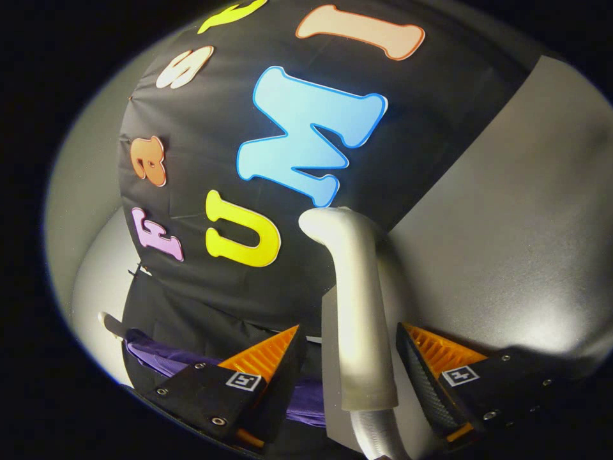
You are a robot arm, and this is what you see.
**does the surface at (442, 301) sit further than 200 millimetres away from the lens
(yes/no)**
no

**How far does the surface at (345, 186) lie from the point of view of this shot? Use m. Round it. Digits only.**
0.52

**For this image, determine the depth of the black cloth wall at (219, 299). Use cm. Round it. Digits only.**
98

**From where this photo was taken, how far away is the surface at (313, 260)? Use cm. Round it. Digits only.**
72

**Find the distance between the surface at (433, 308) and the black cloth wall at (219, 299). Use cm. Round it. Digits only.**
108

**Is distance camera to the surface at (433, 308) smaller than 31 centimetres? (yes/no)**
yes

